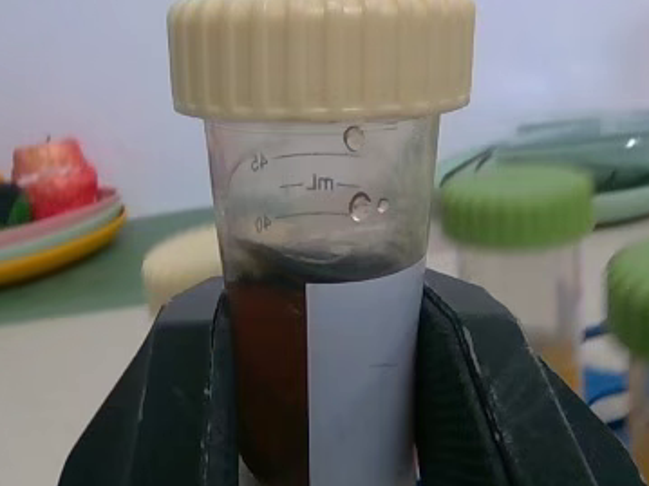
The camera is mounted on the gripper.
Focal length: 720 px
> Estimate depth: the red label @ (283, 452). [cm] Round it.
I don't see a red label.
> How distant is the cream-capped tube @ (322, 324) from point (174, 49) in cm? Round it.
Approximately 3 centimetres.
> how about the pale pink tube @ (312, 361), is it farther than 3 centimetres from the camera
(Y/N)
I'd need a view that shows the pale pink tube, and this one doesn't.
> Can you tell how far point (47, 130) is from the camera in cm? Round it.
It's about 62 centimetres away.
